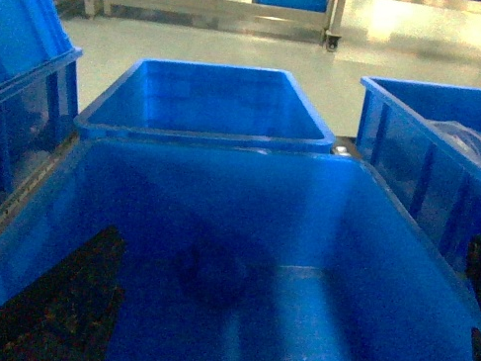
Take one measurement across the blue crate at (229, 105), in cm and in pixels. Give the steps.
Physical size: about 31.5 cm
Edges: (99, 97), (315, 111)
Size in the image = sqrt((315 - 99)^2 + (111 - 97)^2) = 216 px
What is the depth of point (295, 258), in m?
0.504
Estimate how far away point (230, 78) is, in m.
0.855
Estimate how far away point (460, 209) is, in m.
0.521
